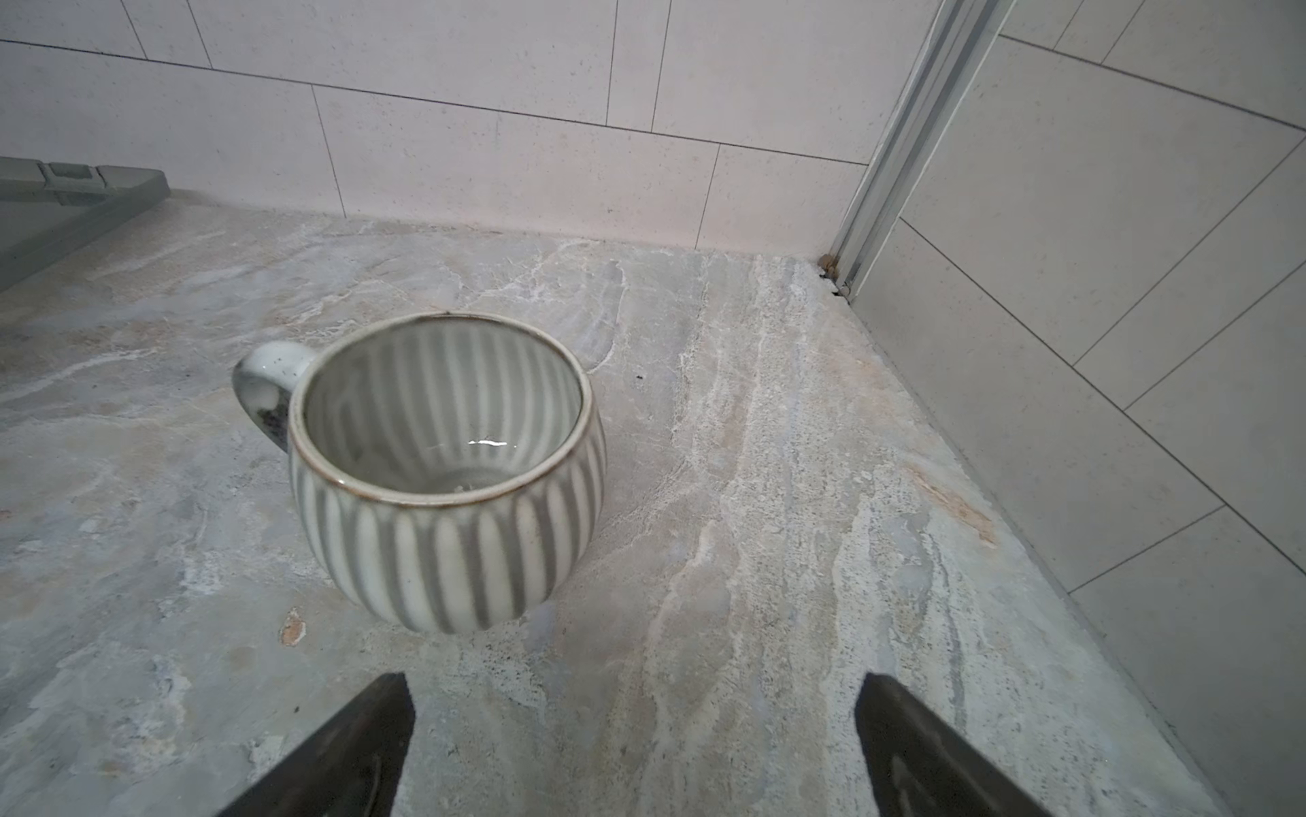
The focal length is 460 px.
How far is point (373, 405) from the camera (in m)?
0.162
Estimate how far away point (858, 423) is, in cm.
28.8
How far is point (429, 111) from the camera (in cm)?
34.5
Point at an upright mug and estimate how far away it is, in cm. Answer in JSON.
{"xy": [453, 495], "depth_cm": 11.7}
